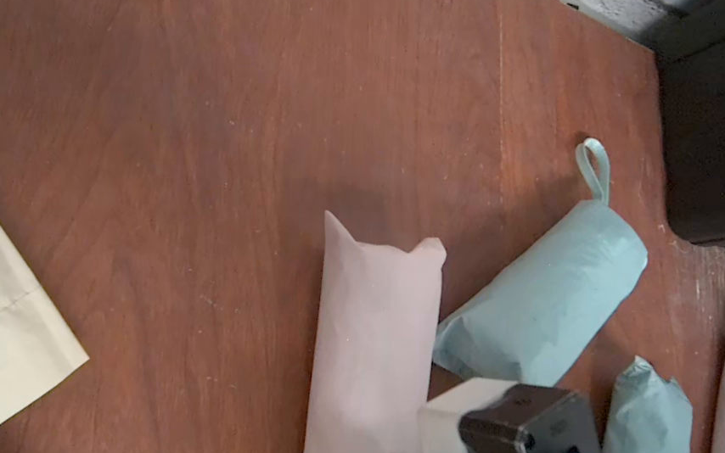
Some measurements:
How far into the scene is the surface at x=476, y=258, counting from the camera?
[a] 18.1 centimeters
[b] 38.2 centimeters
[b] 38.2 centimeters
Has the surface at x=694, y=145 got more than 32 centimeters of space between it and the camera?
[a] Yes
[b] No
[a] Yes
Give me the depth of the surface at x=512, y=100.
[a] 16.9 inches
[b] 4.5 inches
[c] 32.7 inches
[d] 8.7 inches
[a] 16.9 inches
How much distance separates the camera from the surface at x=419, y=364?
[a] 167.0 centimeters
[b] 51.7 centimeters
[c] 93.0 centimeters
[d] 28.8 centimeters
[d] 28.8 centimeters
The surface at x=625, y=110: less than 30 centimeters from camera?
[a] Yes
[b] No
[b] No
